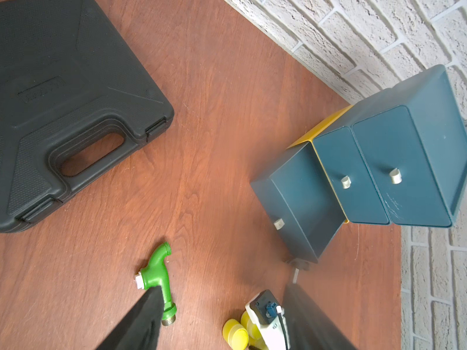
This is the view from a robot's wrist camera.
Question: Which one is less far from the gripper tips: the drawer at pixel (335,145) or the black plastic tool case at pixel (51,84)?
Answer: the black plastic tool case

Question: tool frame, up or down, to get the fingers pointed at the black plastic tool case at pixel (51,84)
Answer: up

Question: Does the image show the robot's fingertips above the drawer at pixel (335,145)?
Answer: no

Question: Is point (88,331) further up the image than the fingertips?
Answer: no

